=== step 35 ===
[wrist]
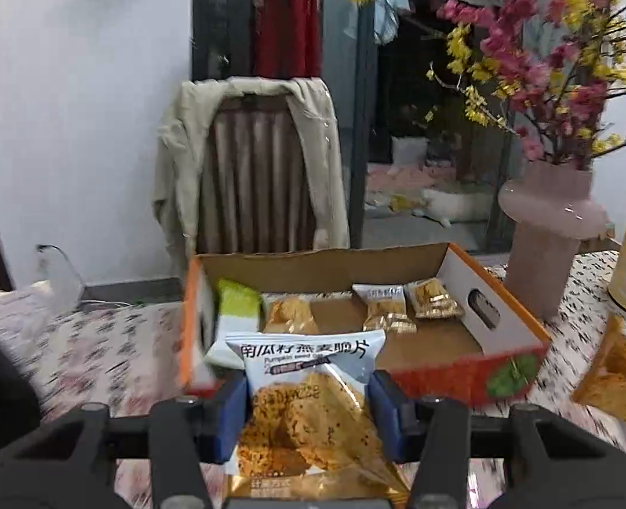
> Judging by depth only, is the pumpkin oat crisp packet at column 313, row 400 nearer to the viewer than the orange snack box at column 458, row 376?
Yes
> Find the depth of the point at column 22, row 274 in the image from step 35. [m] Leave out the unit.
1.32
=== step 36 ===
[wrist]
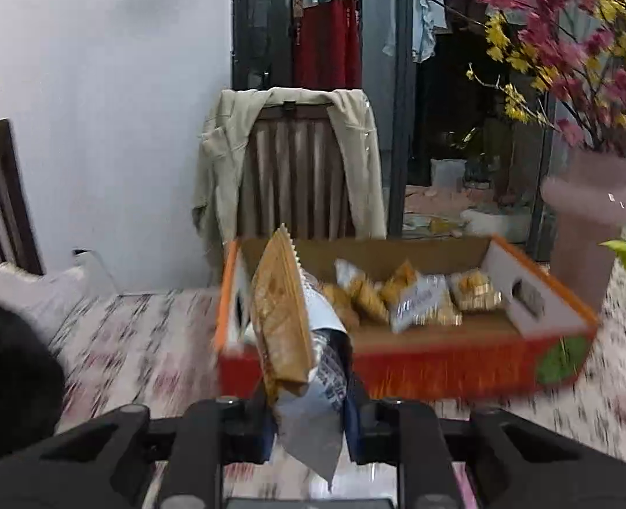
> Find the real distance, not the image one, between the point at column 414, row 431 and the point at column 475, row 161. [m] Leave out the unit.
3.90
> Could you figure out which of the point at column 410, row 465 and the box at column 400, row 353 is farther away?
box at column 400, row 353
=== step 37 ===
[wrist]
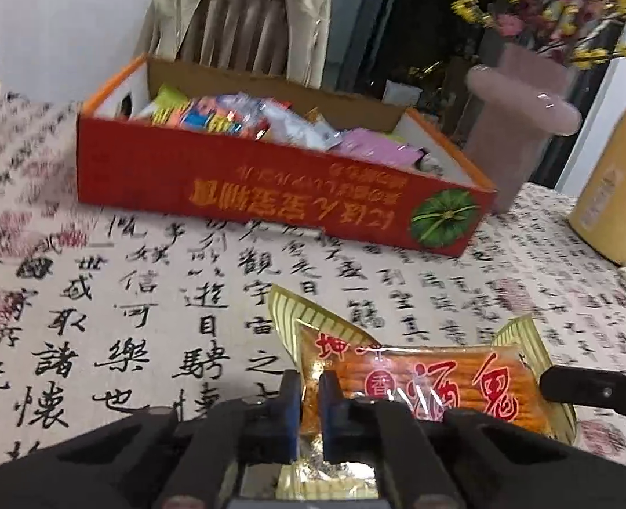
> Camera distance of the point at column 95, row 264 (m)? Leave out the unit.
0.24
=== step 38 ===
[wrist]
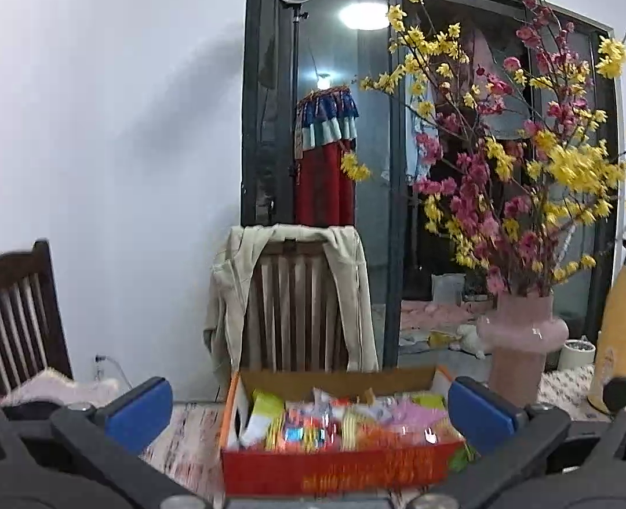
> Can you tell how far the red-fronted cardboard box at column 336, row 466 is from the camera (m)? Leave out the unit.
0.42
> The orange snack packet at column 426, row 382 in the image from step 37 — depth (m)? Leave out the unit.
0.17
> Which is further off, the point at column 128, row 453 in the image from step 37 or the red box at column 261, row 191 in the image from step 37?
red box at column 261, row 191 in the image from step 37
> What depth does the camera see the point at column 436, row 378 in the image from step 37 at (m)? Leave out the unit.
0.17
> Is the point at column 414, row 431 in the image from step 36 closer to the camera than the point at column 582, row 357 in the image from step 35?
Yes
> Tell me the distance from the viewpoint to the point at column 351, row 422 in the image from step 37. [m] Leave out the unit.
0.10
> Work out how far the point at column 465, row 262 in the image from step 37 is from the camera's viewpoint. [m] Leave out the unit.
0.36
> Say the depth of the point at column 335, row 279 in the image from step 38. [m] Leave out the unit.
1.38
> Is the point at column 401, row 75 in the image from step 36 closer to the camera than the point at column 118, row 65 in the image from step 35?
No
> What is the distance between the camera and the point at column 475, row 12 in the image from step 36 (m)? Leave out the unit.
2.61
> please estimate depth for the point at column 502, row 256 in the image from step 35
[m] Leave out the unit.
2.38
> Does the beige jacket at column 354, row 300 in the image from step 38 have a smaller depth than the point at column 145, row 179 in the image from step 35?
Yes
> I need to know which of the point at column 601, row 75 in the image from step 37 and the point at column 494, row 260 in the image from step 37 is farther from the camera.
point at column 601, row 75 in the image from step 37
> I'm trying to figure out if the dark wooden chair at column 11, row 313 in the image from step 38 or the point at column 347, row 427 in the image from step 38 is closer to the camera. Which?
point at column 347, row 427 in the image from step 38
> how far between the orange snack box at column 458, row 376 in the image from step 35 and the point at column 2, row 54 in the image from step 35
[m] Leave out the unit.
1.63
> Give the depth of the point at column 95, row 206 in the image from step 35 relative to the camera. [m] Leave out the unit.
1.53
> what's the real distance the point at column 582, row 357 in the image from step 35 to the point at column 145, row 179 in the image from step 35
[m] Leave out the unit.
1.55
